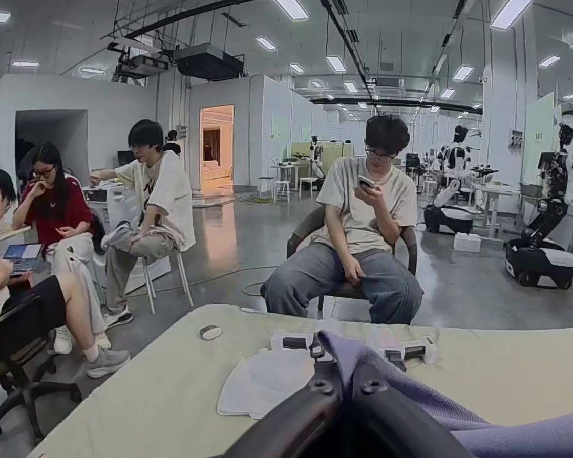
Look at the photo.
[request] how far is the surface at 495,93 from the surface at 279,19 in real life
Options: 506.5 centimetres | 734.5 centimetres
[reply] 506.5 centimetres
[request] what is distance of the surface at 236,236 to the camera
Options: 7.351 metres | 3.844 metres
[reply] 3.844 metres
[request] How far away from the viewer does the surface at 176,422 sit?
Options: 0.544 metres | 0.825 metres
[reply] 0.544 metres
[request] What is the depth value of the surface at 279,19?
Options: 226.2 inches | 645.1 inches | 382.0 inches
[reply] 226.2 inches
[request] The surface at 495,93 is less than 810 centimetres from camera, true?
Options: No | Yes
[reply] Yes
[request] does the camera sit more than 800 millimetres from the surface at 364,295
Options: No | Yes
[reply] Yes
